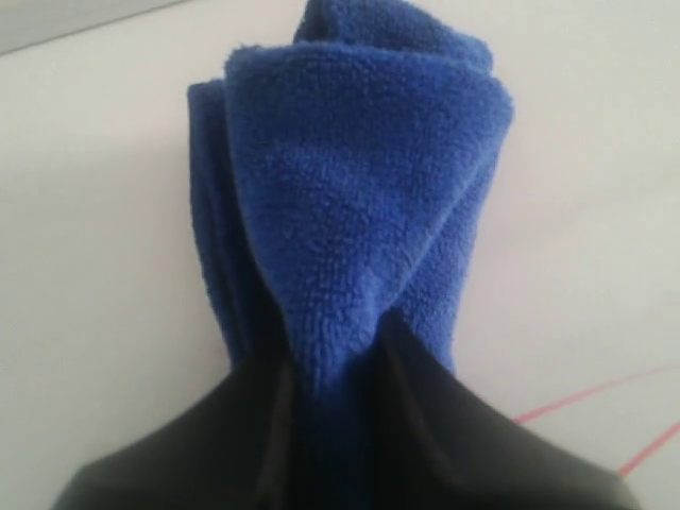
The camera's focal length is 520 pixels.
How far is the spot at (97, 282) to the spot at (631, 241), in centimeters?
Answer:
Approximately 15.7 centimeters.
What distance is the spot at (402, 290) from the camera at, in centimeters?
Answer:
The camera is 11.8 centimeters from the spot at (402, 290).
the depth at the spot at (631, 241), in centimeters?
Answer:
16.1 centimeters, roughly.
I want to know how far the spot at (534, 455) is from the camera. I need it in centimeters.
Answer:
It's about 6.4 centimeters away.
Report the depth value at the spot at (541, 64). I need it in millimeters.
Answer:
It's about 175 millimeters away.
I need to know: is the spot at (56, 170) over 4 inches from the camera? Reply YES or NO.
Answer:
YES
